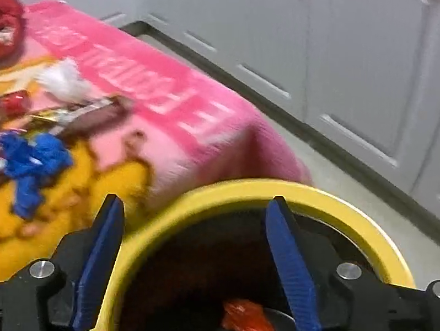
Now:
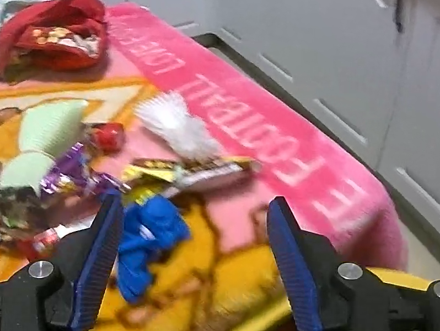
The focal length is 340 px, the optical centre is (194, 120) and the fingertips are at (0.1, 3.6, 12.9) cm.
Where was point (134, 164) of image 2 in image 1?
[30, 115]
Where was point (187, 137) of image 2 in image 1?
[67, 83]
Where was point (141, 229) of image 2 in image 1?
[30, 159]
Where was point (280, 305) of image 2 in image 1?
[161, 220]
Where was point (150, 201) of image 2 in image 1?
[38, 138]
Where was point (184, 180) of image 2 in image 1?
[65, 119]
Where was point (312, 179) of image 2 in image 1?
[182, 107]
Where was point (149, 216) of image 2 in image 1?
[36, 148]
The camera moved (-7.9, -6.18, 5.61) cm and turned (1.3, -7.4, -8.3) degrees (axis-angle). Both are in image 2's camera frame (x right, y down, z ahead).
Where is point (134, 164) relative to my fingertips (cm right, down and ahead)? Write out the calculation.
Match in image 1: (30, 115)
Lens distortion: large, but it mostly cancels out here
Without the rotation = (30, 115) rotated by (-1.3, 7.4, 8.3) degrees = (83, 103)
Disparity in y = 103 - 164 = -61 px
Pixels from centre = 103 - 120 = -17 px
Depth = (focal length · move down - pixels from centre · move ahead) / disparity = (340 · (-6.18) - (-17) · 5.61) / (-61) = (-2101.2 - (-95.37)) / (-61) = -2005.83 / (-61) = 32.9 cm
Right of the camera = (x - centre x) · depth / focal length = (134 - 194) · 32.9 / 340 = -5.8 cm
Down from the camera = (y - centre y) · depth / focal length = (164 - 120) · 32.9 / 340 = 4.3 cm
Offset = (right, down, depth) - fingertips = (-5.8, 4.3, 32.9) - (0.1, 3.6, 12.9) = (-5.9, 0.7, 20.0) cm
Would closing now pinch that exact spot? no
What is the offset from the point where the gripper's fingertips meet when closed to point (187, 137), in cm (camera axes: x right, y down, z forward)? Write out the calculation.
Match in image 1: (67, 83)
Lens distortion: too large to triangulate
Estimated depth ≈ 29.2 cm
Right of the camera = (x - centre x) · depth / focal length = (187 - 194) · 29.2 / 340 = -0.6 cm
Down from the camera = (y - centre y) · depth / focal length = (137 - 120) · 29.2 / 340 = 1.5 cm
Offset = (right, down, depth) - fingertips = (-0.6, 1.5, 29.2) - (0.1, 3.6, 12.9) = (-0.7, -2.1, 16.3) cm
Would closing now pinch that exact spot? no
